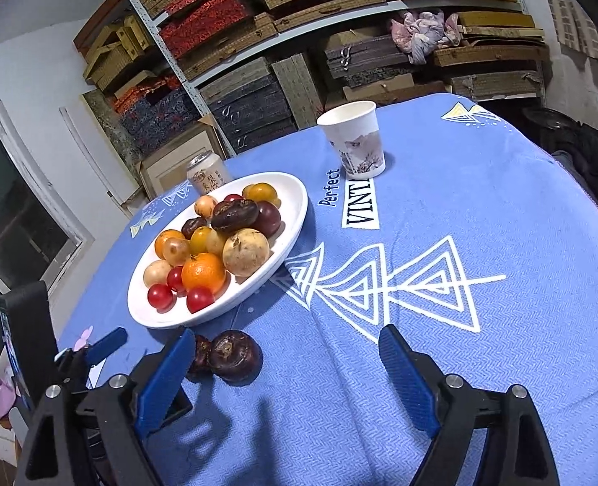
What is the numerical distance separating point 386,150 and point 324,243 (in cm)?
19.1

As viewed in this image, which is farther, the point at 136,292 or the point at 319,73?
the point at 319,73

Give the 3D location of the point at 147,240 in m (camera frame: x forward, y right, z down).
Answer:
(0.479, -0.318, -0.010)

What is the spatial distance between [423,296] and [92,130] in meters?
1.832

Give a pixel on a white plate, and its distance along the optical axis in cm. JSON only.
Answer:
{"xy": [286, 190], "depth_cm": 31.9}

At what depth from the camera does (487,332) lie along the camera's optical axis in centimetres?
12.4

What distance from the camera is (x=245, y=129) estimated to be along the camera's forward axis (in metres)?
1.300

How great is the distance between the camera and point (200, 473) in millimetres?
122

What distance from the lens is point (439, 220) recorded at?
0.687 ft

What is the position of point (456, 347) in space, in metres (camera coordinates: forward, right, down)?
(0.129, 0.099, 0.062)

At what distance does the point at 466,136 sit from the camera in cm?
28.6

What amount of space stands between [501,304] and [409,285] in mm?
73

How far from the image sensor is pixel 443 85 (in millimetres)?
935

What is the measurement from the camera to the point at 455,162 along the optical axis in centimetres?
25.8

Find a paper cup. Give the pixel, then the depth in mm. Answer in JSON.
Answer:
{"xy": [354, 140], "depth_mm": 272}

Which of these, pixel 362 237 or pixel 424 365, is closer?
pixel 424 365

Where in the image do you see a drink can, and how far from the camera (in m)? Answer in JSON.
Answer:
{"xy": [207, 175], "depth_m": 0.385}

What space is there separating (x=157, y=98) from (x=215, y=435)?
1807 millimetres

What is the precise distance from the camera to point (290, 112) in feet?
4.030

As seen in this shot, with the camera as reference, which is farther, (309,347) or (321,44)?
(321,44)
